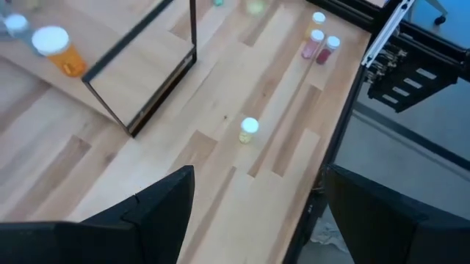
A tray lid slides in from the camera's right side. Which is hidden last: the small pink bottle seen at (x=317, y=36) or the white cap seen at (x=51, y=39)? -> the white cap
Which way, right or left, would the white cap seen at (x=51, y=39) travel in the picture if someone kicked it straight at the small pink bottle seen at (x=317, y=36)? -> right
